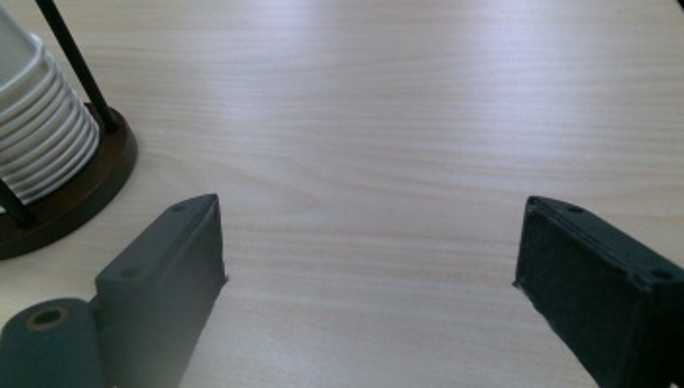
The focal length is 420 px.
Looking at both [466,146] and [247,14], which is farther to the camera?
[247,14]

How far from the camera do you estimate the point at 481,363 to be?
0.132 m

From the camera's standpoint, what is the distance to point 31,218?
181mm

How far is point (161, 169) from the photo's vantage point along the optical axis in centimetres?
21.5

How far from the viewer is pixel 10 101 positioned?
0.555ft

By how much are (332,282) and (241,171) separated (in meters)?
0.080

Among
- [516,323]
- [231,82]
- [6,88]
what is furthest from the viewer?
[231,82]

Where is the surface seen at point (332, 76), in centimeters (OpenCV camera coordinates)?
(-0.6, -7.2, 25.8)

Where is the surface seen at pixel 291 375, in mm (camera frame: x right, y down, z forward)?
(-16, 58, 135)

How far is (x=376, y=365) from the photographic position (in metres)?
0.134

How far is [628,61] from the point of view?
23.8 centimetres

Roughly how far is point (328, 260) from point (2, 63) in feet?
0.502

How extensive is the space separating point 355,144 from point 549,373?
0.421 feet

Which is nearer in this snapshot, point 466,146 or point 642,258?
point 642,258

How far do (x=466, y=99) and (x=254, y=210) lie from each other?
128 mm

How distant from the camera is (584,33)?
0.263m

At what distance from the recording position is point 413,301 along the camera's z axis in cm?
14.9

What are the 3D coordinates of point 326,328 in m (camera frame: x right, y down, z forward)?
(-0.005, 0.046, 0.145)

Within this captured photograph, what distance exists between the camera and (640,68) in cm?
23.2

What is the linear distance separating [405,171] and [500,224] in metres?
0.048

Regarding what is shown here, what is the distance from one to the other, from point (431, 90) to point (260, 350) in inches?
6.54

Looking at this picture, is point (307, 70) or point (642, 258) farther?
point (307, 70)

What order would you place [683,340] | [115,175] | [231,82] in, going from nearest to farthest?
[683,340] → [115,175] → [231,82]
